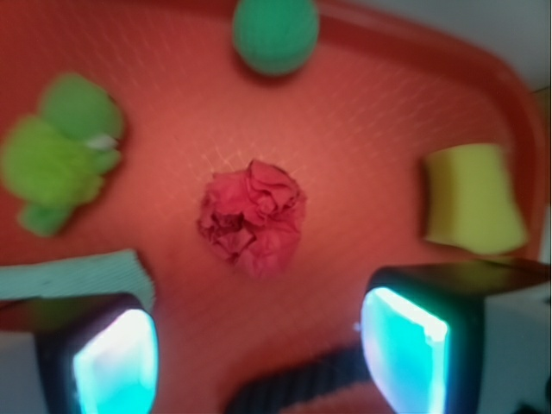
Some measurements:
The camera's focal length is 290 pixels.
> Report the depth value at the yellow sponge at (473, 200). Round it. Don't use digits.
Five inches.
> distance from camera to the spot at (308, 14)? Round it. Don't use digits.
Five inches.
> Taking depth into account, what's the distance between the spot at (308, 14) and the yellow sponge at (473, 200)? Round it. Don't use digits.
Four inches.
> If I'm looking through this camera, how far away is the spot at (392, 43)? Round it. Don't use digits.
Six inches.
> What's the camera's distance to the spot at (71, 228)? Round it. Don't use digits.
Five inches.
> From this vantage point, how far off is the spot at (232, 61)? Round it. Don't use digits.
Six inches.
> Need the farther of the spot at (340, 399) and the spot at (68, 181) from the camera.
The spot at (340, 399).
